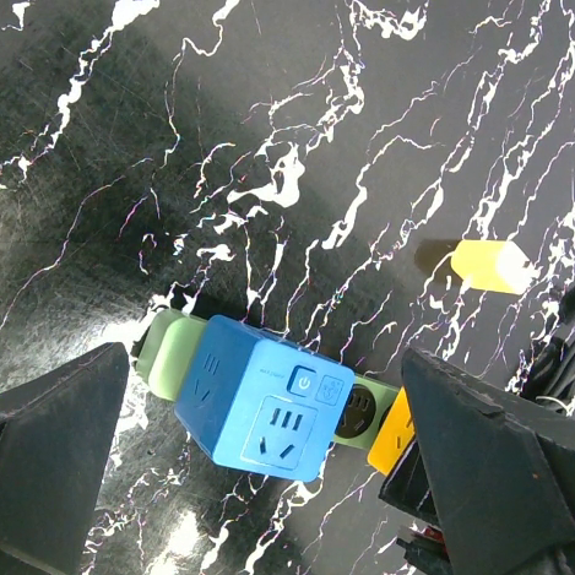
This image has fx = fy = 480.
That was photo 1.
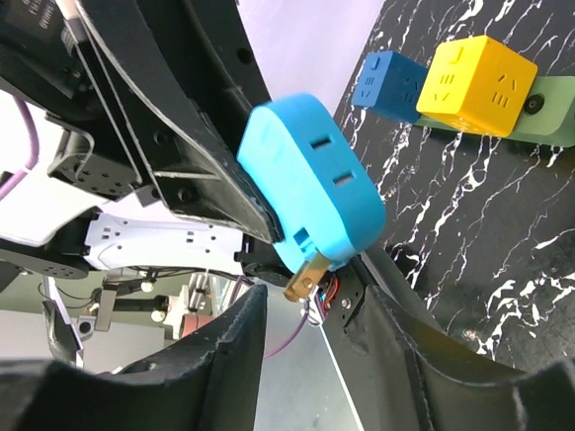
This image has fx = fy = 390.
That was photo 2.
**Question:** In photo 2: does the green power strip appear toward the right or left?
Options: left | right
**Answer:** right

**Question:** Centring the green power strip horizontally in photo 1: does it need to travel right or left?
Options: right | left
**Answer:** right

